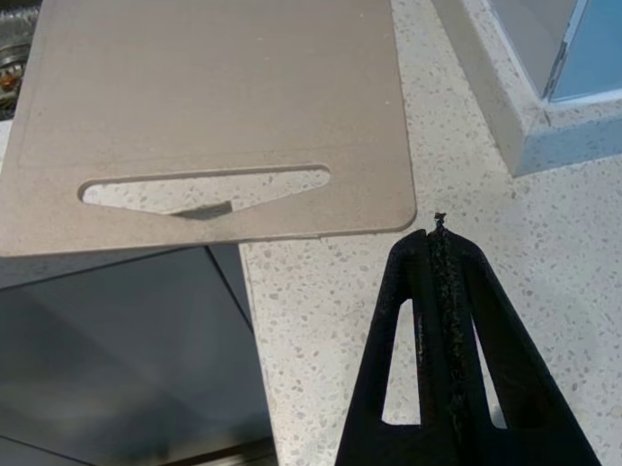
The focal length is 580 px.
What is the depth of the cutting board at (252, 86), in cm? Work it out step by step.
Physical span ≈ 25.2 cm
Edge pixels: (19, 101), (398, 77)
Span in the image = √((398 - 19)² + (101 - 77)²) = 380 px
Depth = focal length · physical span / span in the image = 580 · 25.2 / 380 = 38.5 cm
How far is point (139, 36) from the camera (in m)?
0.404
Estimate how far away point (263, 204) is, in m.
0.348
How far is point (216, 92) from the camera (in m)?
0.384
